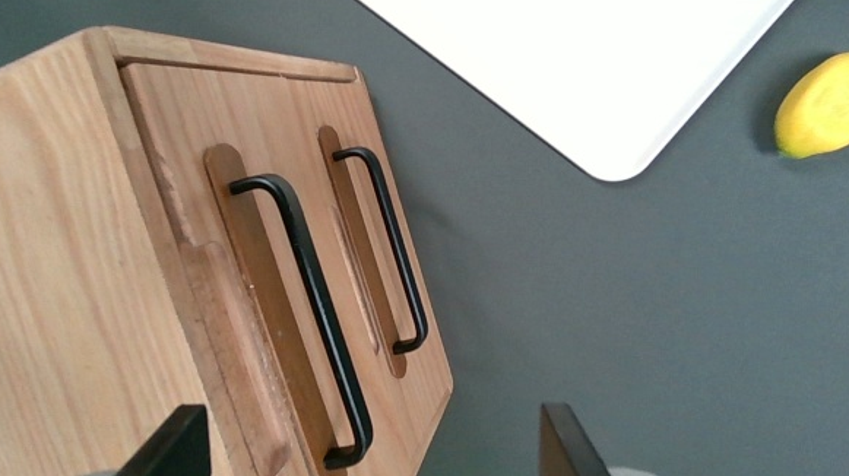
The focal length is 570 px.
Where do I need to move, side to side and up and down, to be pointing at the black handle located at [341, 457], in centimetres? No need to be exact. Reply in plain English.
Move the gripper 3 centimetres to the left and 10 centimetres down.
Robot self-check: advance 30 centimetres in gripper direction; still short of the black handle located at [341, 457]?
no
